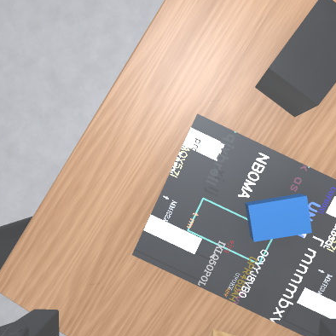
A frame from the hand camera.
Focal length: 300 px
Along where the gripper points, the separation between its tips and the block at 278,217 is 14 cm.
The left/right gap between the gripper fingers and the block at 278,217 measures 7 cm to the right.
